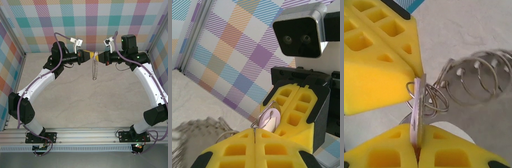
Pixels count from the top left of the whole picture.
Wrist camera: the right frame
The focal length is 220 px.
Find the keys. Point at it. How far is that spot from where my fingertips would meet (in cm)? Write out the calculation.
Where the fingertips would meet: at (417, 137), depth: about 9.3 cm
Keys: at (417, 113), depth: about 7.1 cm
Ahead = object depth - fingertip depth = 7.1 - 9.3 = -2.2 cm
Right of the fingertips: about 0.0 cm
Down from the fingertips: about -1.6 cm
Total distance = sqrt(ahead^2 + right^2 + down^2) = sqrt((-2.2)^2 + 0.0^2 + (-1.6)^2) = 2.7 cm
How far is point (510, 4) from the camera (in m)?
0.578
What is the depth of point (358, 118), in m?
0.650
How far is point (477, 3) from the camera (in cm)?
64.4
